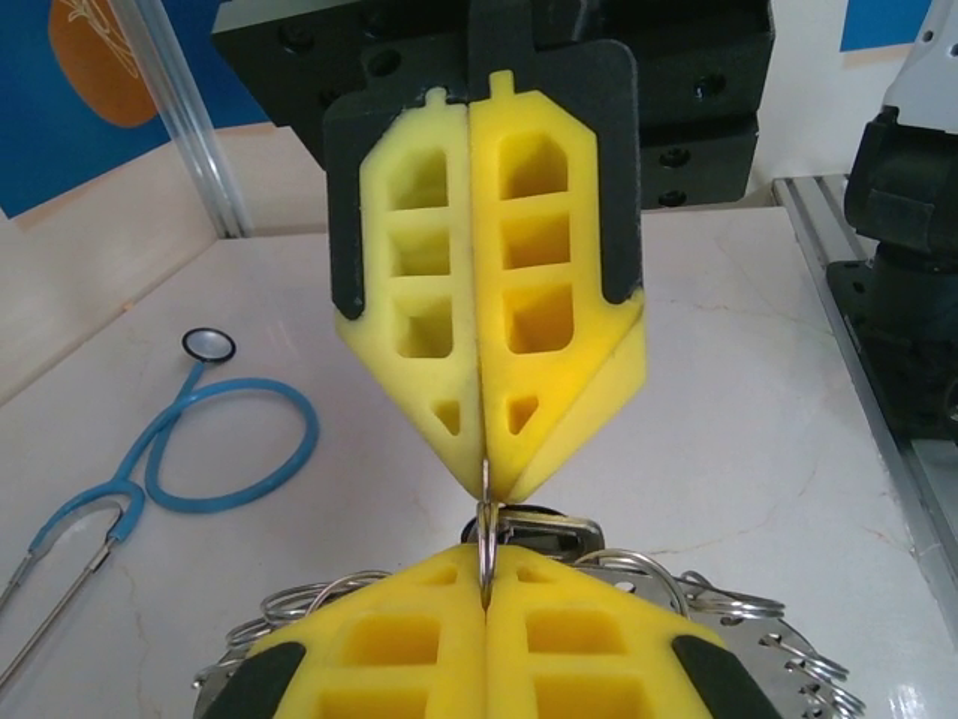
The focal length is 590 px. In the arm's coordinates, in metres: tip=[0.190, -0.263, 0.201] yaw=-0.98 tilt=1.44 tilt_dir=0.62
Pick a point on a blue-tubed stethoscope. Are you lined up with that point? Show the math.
Blue-tubed stethoscope: pixel (228, 504)
Going straight down, the gripper lands at: (489, 577)
Offset right in the image ≈ -0.203 m
Offset up in the image ≈ 0.205 m
Image right, in the arm's axes = (cos(yaw), sin(yaw)) = (cos(-0.98), sin(-0.98)) = (0.557, -0.830)
Image up, in the arm's axes = (-sin(yaw), cos(yaw)) = (0.830, 0.557)
Move = offset right × image right + offset up × image up = -0.203 × (0.557, -0.830) + 0.205 × (0.830, 0.557) = (0.057, 0.283) m
New position = tip + move = (0.190, -0.263) + (0.057, 0.283) = (0.247, 0.020) m
Length of the move = √(0.057² + 0.283²) = 0.289 m
Lined up (within 0.02 m)? 0.289 ≥ 0.02, so no
